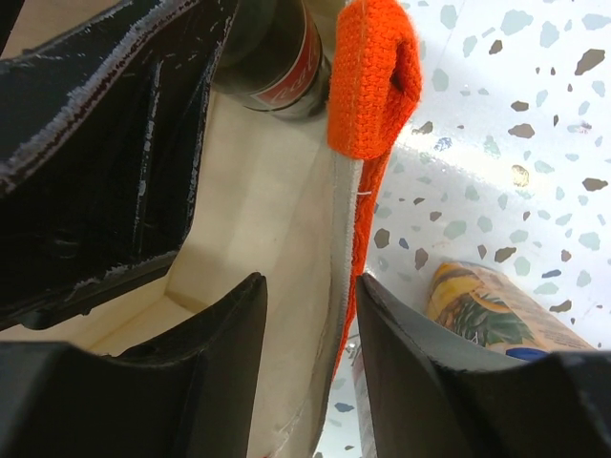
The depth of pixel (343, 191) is 10.2 centimetres.
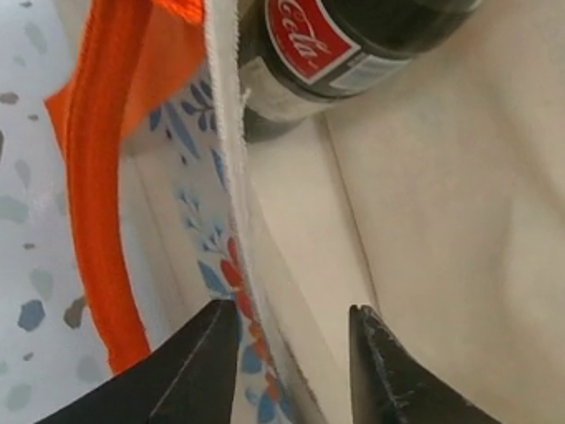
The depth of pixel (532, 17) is 24.9 centimetres.
